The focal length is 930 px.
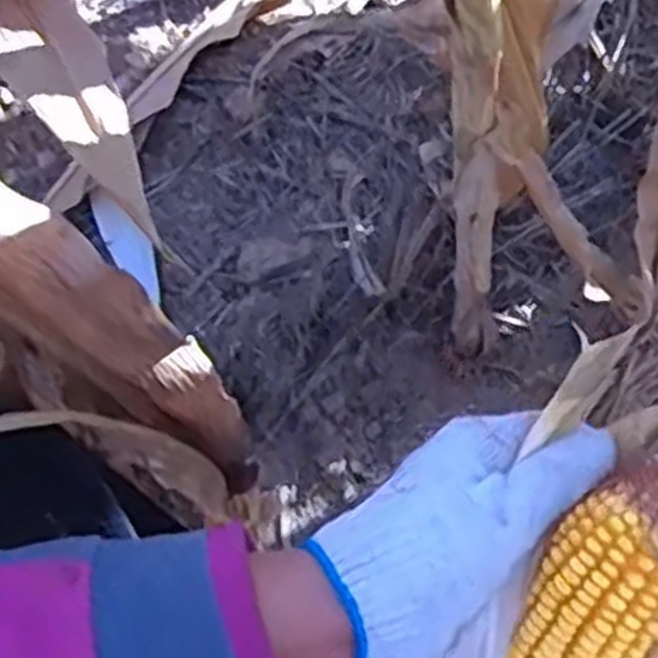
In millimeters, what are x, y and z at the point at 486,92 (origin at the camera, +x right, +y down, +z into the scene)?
(97, -146, 558)

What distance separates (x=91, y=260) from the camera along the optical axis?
38.4cm

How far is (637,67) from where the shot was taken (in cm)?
98.7

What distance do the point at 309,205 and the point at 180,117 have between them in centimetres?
17.9

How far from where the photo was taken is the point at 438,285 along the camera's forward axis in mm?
893

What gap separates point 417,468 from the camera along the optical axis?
14.36 inches

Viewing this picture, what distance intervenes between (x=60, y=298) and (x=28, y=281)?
19 mm

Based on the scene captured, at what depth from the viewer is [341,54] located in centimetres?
100.6

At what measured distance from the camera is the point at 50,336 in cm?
39.9

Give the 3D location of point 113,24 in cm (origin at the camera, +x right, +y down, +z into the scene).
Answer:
(-23.8, -34.2, 104.3)

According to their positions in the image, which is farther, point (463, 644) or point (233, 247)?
point (233, 247)

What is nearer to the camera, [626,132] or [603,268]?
[603,268]

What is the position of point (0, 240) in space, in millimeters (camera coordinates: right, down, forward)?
(-117, -33, 348)

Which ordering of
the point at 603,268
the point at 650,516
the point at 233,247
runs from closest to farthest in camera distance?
the point at 650,516 → the point at 603,268 → the point at 233,247

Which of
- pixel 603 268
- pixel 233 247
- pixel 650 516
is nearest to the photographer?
pixel 650 516

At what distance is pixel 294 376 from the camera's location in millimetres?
890

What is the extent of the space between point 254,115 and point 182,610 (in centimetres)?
72.2

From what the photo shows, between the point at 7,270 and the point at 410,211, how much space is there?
58.4 centimetres

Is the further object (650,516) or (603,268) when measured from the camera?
(603,268)

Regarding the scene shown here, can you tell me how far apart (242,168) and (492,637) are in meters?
0.679

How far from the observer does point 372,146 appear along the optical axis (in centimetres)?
93.0

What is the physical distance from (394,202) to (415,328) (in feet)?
0.407

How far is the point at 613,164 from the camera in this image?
0.971m
